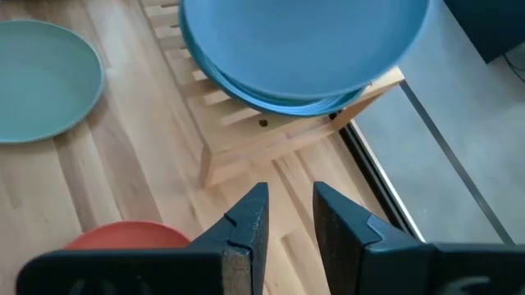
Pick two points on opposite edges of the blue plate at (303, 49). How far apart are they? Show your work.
Actual size ≈ 15.3 cm
Opposite edges: (200, 49), (406, 49)
Size in pixels = 406 − 200 = 206 px
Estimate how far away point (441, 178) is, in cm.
163.0
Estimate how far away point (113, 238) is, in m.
0.319
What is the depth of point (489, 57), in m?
2.168
